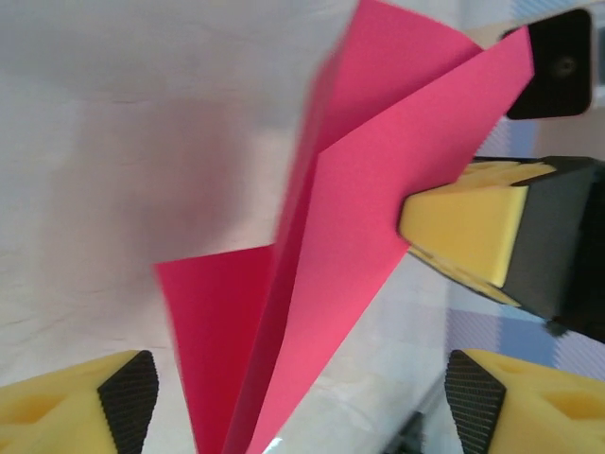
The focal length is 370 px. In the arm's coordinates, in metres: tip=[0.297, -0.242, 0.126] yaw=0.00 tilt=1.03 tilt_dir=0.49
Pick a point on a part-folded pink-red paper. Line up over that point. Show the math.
Part-folded pink-red paper: at (408, 96)
Spot straight below the gripper: (82, 307)
Error right in the picture ≈ 0.045 m
Error up in the picture ≈ 0.077 m
Picture right, in the arm's axes = (cos(yaw), sin(yaw)) = (cos(0.00), sin(0.00)) = (1.000, 0.000)
Picture up, in the arm's axes = (-sin(yaw), cos(yaw)) = (0.000, 1.000)
Move = error right · picture right + error up · picture up = 0.045 · (1.000, 0.000) + 0.077 · (0.000, 1.000) = (0.045, 0.077) m
Target = tip + move = (0.297, -0.242) + (0.045, 0.077) = (0.342, -0.165) m
Distance to move = √(0.045² + 0.077²) = 0.089 m
Lined up already (within 0.02 m)? 0.089 ≥ 0.02, so no
